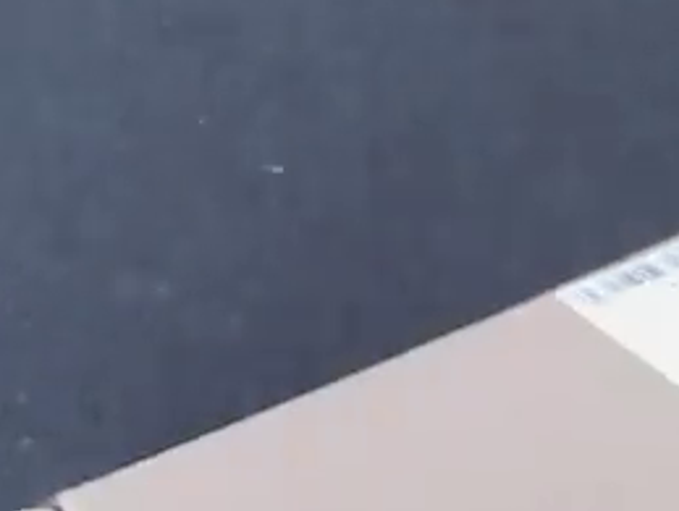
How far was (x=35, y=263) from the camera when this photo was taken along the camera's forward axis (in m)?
0.341

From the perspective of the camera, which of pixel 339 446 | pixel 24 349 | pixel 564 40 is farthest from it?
pixel 564 40

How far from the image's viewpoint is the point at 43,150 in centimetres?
35.3

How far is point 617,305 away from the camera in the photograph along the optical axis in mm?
255

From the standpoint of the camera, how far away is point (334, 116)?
0.370 meters

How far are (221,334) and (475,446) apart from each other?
0.397ft

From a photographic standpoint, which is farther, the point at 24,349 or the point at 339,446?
the point at 24,349

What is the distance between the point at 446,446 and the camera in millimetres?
230

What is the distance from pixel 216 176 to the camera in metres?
0.357

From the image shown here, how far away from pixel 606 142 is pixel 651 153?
1.3 cm

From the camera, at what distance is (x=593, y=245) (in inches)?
14.37

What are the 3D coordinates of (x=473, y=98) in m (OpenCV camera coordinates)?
(0.035, -0.041, 0.379)

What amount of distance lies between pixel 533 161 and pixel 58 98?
4.84 inches

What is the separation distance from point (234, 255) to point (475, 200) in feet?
0.208

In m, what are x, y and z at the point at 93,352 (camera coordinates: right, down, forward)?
(-0.057, 0.023, 0.333)

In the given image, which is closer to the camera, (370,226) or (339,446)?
(339,446)

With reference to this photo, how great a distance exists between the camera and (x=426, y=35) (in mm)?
385

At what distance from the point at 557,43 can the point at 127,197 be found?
126mm

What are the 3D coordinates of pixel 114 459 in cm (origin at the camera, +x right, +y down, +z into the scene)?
(-5.1, 4.6, 32.2)

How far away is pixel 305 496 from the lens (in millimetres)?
222

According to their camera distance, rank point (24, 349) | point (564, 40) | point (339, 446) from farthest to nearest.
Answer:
1. point (564, 40)
2. point (24, 349)
3. point (339, 446)

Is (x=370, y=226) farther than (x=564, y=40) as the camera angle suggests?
No

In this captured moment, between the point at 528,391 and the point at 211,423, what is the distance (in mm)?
110
